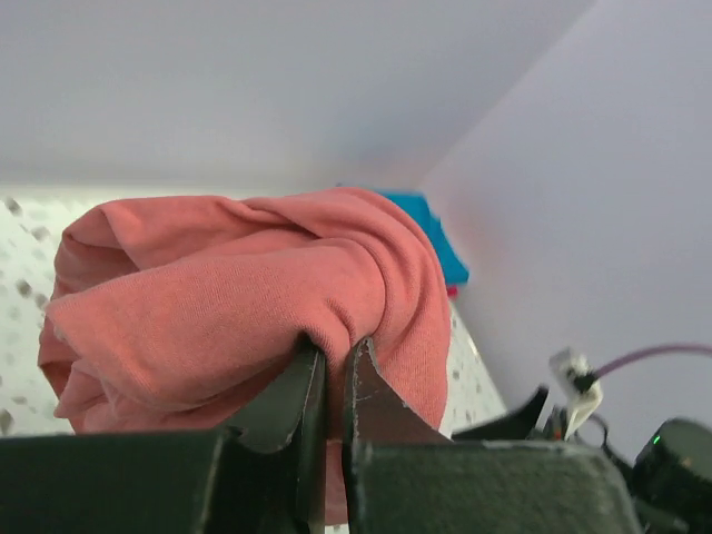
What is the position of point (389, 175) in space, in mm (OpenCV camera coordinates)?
(61, -218, 993)

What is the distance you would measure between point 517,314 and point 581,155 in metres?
0.321

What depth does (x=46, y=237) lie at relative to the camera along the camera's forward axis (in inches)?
21.04

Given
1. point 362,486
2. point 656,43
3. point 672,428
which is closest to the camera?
point 362,486

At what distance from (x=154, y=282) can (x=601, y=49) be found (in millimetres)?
830

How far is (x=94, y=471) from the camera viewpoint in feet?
0.104

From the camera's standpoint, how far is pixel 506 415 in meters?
0.473

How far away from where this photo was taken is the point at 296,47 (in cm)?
57.7

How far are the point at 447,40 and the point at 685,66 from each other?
1.150ft

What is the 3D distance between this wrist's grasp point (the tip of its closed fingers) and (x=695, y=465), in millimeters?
323

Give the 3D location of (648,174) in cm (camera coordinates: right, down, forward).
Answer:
(45.2, -15.3, 68.0)

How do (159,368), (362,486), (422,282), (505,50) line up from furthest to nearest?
(505,50), (422,282), (159,368), (362,486)

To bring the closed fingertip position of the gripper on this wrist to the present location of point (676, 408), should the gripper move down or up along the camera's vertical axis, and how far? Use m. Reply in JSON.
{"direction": "down", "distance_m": 0.196}

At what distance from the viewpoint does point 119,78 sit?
1.673 ft

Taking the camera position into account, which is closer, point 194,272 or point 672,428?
point 194,272

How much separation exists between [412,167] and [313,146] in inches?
11.90

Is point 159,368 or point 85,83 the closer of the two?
point 159,368

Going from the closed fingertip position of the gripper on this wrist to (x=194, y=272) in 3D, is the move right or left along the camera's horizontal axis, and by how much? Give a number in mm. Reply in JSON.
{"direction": "left", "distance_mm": 40}

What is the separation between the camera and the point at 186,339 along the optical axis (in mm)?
116

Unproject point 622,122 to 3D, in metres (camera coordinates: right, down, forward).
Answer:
(0.423, -0.241, 0.699)

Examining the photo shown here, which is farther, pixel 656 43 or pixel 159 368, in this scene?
pixel 656 43

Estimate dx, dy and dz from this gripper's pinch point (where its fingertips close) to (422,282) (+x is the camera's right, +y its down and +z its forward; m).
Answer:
(0.030, -0.020, 0.009)

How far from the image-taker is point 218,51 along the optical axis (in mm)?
534

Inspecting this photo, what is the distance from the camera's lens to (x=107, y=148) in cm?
59.1

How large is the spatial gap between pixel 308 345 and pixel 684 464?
0.339 meters

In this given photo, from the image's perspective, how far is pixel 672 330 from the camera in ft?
2.225
